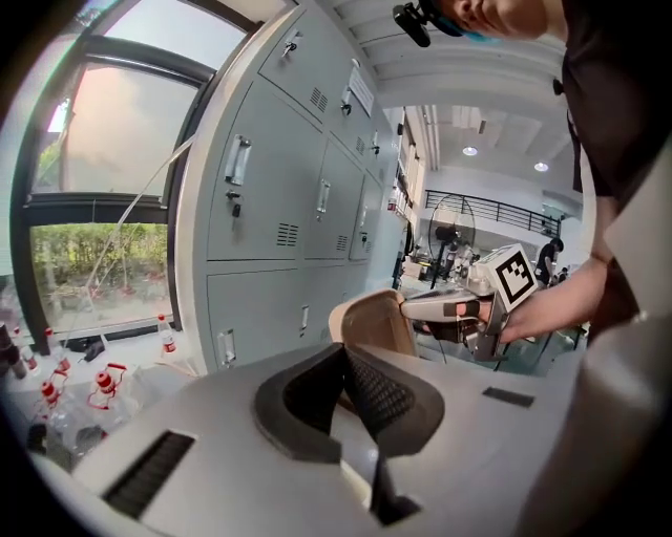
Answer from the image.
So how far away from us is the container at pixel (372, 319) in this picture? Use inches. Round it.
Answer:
8 inches from the camera.
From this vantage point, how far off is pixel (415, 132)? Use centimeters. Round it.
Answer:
That's 345 centimeters.
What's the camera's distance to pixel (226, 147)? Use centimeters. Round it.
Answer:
23 centimeters or so.
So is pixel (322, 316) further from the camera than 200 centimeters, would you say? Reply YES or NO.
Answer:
NO.
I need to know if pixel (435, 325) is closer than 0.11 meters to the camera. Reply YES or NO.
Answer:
NO.
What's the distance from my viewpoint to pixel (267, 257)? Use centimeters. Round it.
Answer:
It's roughly 40 centimeters from the lens.
